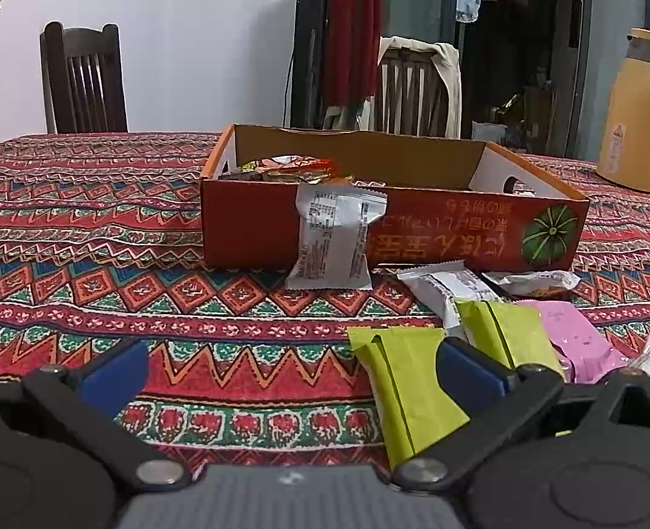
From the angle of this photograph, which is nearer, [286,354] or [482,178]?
[286,354]

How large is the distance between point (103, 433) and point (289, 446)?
0.140m

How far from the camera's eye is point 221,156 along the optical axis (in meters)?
0.397

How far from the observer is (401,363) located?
0.219 metres

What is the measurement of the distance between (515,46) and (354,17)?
2.651 meters

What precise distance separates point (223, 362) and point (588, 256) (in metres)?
0.379

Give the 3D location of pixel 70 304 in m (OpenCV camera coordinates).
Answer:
(-0.168, 0.029, 0.266)

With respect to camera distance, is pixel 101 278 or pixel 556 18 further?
pixel 556 18

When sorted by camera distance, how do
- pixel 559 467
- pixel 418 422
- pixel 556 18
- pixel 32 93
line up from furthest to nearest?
pixel 556 18 > pixel 32 93 > pixel 418 422 > pixel 559 467

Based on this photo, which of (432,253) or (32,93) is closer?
(432,253)

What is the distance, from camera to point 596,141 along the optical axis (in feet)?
7.611

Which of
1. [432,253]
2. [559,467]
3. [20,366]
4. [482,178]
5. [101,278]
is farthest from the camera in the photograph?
[482,178]

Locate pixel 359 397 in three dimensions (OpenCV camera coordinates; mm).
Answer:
(18, 70, 230)

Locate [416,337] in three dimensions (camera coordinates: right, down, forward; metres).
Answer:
(0.050, 0.040, 0.241)

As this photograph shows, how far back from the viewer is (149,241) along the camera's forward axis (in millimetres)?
365

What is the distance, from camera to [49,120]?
0.824 meters

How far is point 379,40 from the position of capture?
5.022ft

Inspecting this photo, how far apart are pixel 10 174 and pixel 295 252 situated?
450 mm

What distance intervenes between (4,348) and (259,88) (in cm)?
189.6

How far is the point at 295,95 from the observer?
1.900 meters

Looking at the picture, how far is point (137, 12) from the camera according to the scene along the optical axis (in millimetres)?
1293

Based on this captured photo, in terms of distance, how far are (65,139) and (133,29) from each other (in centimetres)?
85.2

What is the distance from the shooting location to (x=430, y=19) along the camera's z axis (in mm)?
1955
